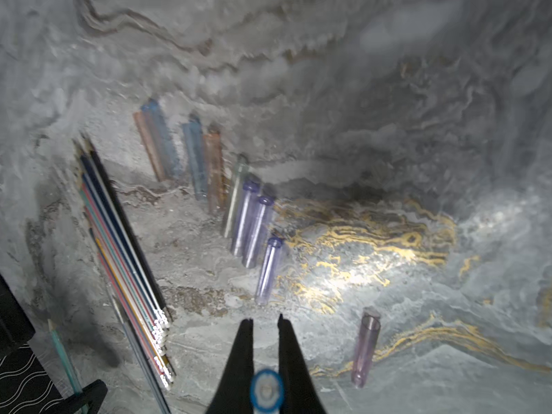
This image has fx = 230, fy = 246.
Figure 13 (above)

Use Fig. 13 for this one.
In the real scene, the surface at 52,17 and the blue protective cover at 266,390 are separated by 10.9 inches, point to point.
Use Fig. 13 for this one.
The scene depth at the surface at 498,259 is 4.0 inches.
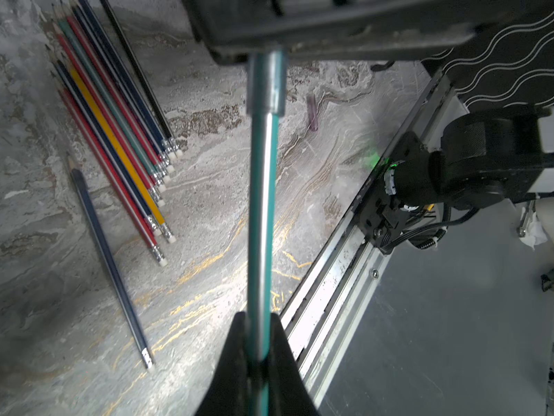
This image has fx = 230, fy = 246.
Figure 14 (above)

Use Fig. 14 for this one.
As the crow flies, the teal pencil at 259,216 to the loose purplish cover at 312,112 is 11.1 inches.
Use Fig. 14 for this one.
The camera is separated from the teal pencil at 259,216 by 2.7 inches.
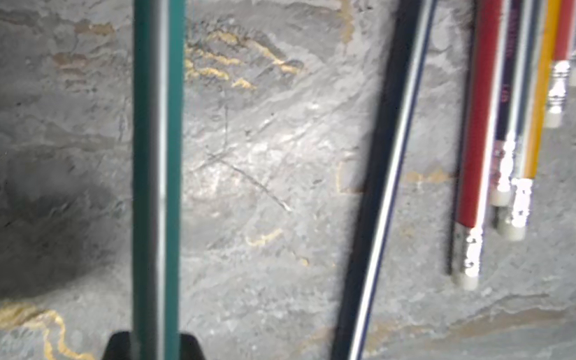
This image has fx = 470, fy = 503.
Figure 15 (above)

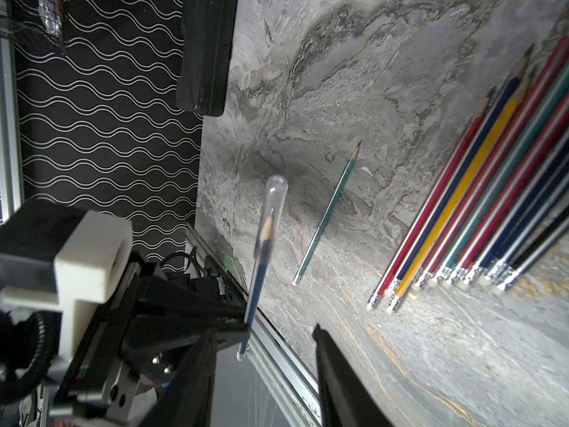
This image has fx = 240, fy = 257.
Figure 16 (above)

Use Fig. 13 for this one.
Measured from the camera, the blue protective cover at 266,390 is 2.5 inches away.
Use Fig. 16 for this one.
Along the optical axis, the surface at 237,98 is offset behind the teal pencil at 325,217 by 7.1 inches.
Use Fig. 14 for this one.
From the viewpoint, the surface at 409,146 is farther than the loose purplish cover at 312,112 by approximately 2.9 inches.
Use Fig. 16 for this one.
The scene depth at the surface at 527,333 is 6.2 inches.
